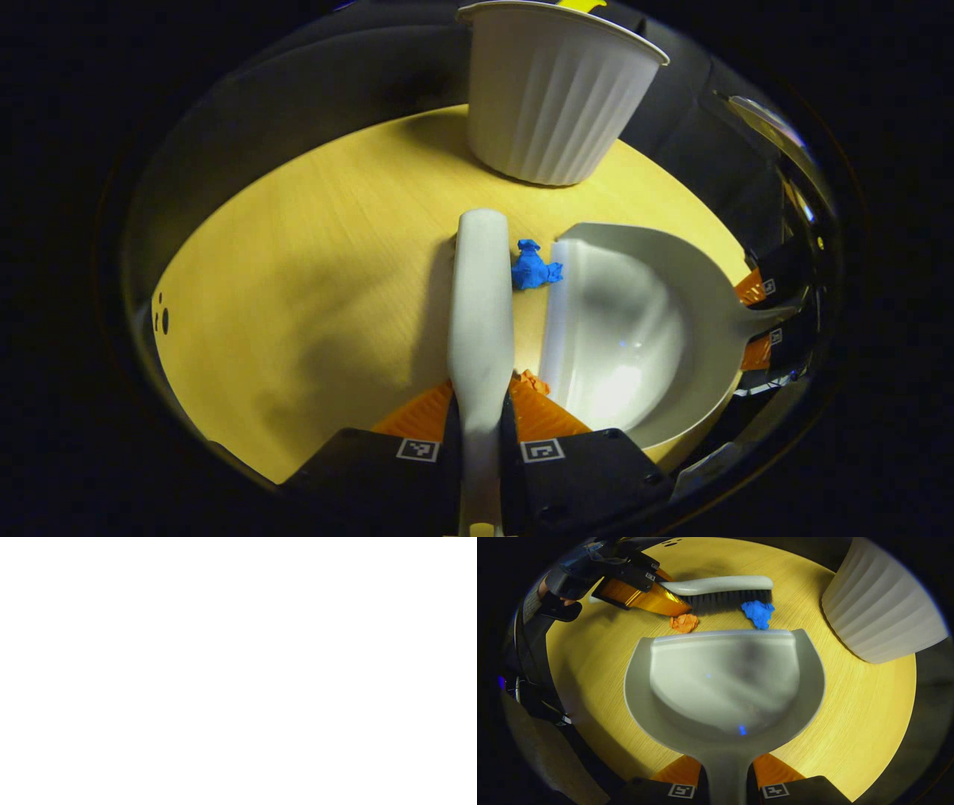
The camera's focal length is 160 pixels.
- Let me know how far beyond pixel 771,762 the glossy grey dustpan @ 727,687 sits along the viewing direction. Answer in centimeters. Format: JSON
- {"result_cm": 8.0}
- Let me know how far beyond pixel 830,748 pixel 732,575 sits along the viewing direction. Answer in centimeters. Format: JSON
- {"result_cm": 12.0}
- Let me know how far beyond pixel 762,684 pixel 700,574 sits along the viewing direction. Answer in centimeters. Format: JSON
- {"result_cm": 11.2}
